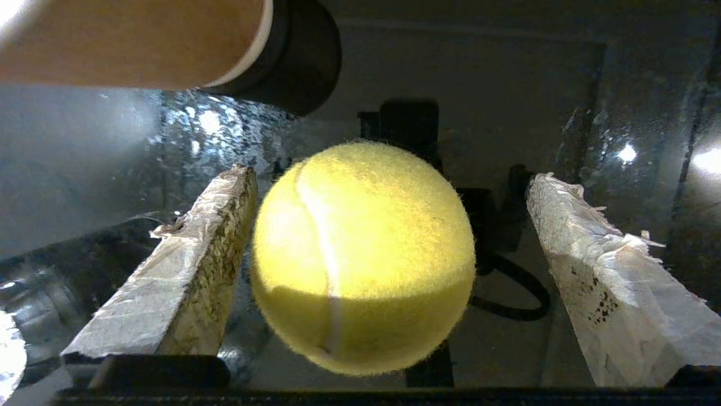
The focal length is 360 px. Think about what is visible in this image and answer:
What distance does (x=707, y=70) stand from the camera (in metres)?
0.167

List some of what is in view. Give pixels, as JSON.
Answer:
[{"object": "tennis ball", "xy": [364, 257]}]
